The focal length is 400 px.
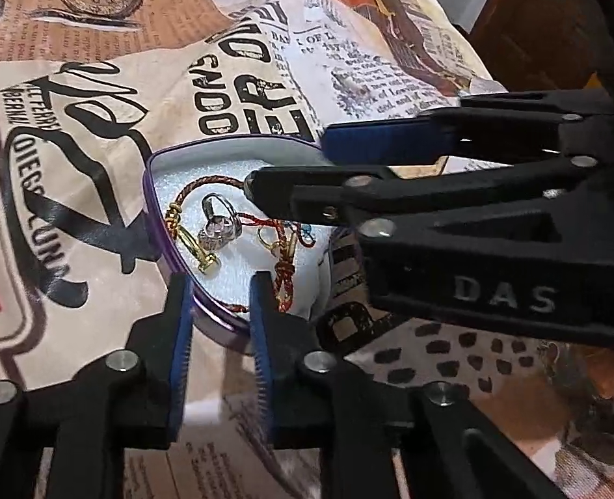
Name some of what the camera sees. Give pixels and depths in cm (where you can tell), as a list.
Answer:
- wooden door (548, 26): 147.6 cm
- silver ring (220, 221)
- purple-rimmed tin box (158, 215): 15.7 cm

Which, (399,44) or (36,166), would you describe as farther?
(399,44)

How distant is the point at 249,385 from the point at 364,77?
238mm

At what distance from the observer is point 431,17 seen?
54.6cm

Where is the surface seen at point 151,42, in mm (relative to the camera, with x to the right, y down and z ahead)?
(-155, -213, 350)

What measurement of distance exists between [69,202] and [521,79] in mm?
2156

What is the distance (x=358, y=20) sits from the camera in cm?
38.9

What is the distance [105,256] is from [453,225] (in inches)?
6.00

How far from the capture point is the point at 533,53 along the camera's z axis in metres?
1.613

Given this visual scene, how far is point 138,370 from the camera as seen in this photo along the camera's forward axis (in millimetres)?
75

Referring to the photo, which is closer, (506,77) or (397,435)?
(397,435)

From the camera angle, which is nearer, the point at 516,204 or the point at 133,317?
the point at 516,204

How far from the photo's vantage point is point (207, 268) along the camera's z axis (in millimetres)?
161

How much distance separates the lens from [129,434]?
6.6cm

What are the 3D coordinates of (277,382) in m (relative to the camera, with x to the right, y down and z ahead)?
(-0.005, 0.028, 0.080)

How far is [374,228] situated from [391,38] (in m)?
0.455

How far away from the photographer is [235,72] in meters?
0.246

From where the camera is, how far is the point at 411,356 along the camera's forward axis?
161 mm
